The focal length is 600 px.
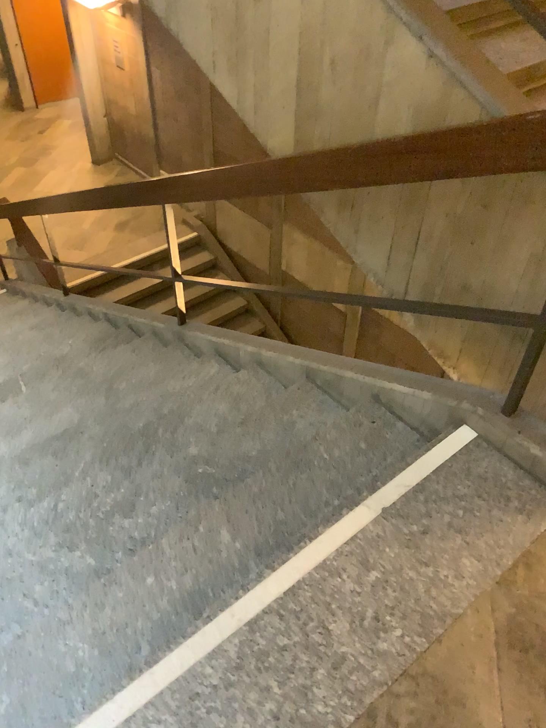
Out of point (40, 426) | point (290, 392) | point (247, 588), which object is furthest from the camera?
point (40, 426)

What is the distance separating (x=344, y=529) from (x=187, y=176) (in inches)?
61.7

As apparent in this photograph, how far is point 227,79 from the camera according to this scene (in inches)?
88.5

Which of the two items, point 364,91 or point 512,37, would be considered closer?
point 364,91

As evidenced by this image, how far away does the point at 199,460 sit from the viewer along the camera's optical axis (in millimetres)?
2084

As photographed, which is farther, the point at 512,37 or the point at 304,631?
the point at 512,37

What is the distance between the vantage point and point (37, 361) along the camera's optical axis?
3.62 metres

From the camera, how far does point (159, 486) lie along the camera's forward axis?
2021 mm

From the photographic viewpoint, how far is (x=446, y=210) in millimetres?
1739

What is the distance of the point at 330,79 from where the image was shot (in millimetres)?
1851

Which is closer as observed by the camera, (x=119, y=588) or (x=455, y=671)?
(x=455, y=671)

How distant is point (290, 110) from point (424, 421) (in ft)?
3.71

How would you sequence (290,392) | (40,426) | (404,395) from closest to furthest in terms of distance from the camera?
1. (404,395)
2. (290,392)
3. (40,426)

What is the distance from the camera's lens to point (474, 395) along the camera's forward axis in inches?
70.6

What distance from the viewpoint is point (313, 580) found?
1415mm

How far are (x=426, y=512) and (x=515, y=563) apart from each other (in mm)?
234

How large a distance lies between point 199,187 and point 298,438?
105 centimetres

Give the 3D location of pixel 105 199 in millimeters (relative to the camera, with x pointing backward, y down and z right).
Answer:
(-2951, -770, -816)

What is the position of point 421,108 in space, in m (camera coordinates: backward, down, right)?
(-1.65, -0.68, 0.41)

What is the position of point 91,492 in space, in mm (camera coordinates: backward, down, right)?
(-2100, 473, -630)

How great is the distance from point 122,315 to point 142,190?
135 cm

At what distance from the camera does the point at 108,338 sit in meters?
3.73

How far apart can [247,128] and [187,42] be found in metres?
0.45
